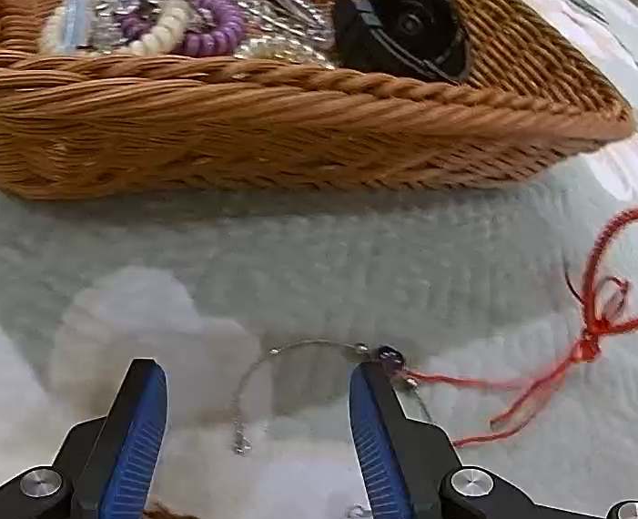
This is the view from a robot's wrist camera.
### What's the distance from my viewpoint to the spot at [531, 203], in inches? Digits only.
9.9

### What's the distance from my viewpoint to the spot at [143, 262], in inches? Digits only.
6.0

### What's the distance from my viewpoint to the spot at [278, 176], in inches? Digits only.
7.0

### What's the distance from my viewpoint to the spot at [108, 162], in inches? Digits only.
5.4

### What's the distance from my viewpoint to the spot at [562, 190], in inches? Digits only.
10.7

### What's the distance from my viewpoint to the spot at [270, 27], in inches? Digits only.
8.6

